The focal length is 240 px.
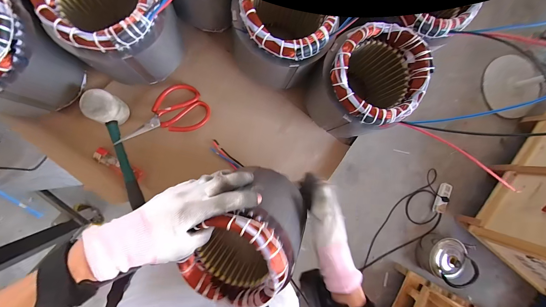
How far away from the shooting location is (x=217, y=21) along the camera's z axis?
1.423 ft

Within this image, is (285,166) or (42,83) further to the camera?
(285,166)

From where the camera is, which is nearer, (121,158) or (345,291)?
(345,291)

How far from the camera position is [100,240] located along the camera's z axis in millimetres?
225

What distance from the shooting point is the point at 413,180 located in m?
1.267

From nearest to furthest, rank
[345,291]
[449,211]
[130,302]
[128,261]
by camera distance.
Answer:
[128,261] < [345,291] < [130,302] < [449,211]

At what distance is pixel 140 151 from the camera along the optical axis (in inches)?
16.44

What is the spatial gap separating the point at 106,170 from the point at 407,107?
0.484 metres

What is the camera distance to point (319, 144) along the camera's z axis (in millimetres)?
460

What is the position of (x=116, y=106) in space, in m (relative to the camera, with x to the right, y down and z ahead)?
(-0.244, -0.074, 0.372)

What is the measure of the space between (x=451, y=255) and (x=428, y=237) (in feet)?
0.547

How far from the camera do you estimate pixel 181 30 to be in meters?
0.434

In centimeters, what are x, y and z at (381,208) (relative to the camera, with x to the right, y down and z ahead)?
(60.8, 31.1, 133.5)

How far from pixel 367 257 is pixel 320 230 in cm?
116.2

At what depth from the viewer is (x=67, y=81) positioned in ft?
1.195

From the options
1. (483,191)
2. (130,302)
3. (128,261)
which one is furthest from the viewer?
(483,191)

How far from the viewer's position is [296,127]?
1.527 feet

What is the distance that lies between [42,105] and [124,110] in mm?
101

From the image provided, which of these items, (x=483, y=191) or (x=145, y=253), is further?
(x=483, y=191)

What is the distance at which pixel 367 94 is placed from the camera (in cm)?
46.7

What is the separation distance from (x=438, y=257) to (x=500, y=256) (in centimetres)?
39.7

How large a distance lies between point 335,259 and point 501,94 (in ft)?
4.807

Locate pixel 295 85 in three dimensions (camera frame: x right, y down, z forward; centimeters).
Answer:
(4.2, -12.6, 43.8)
